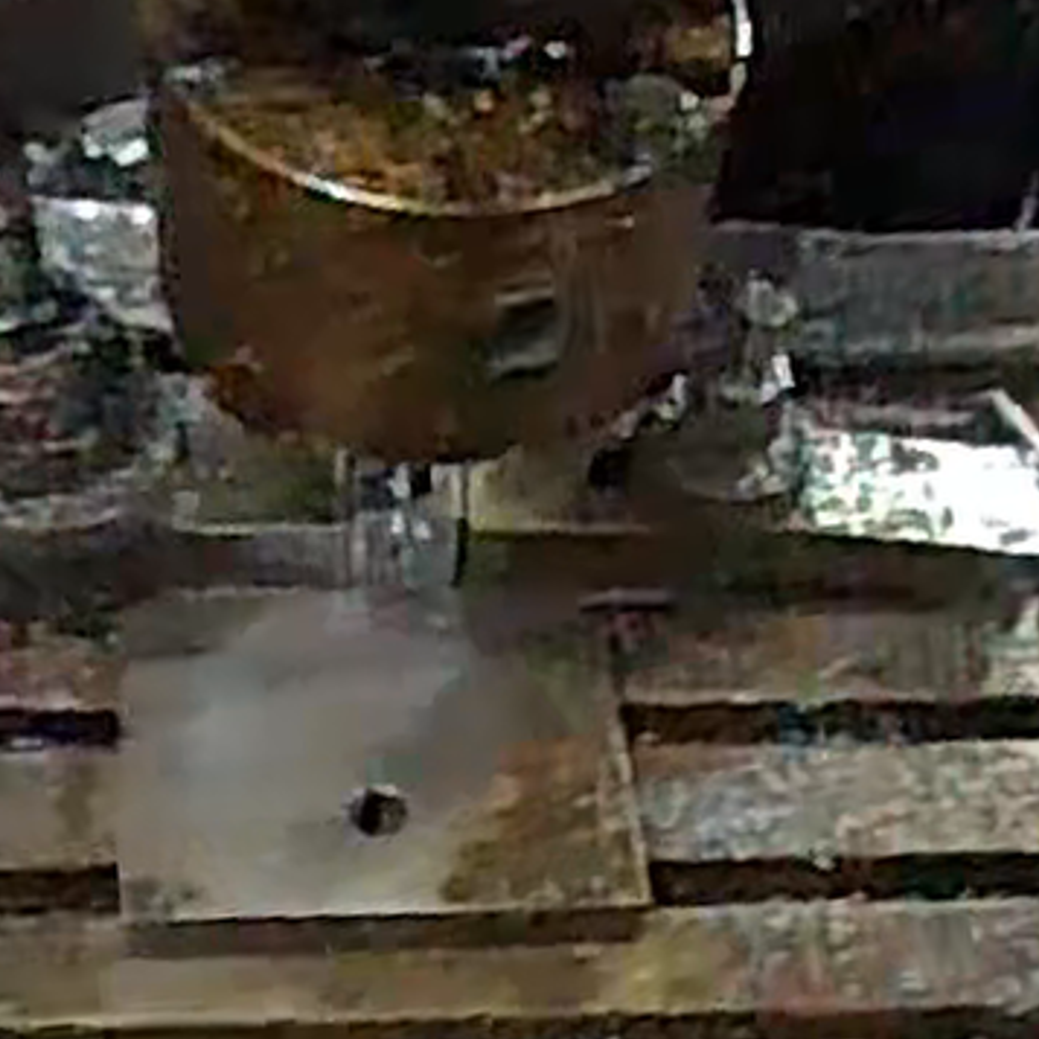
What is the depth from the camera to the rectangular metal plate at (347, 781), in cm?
55.5
